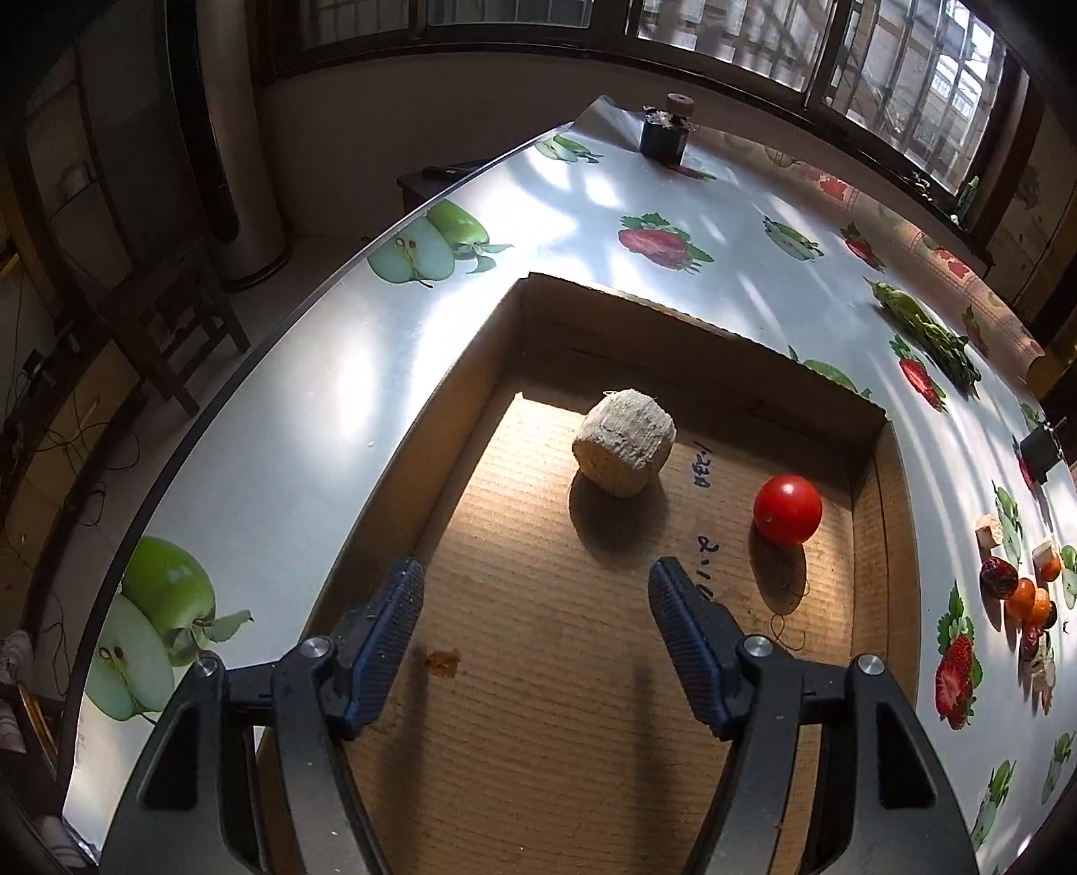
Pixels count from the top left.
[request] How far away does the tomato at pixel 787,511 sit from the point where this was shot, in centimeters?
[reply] The camera is 13.9 centimeters from the tomato at pixel 787,511.
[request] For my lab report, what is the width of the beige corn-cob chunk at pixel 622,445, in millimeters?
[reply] About 33 millimeters, judging by the image.
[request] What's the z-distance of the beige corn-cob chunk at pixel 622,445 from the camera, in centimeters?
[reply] Somewhere near 13.9 centimeters.
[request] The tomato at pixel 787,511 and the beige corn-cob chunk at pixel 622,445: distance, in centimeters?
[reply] My estimate is 7.3 centimeters.
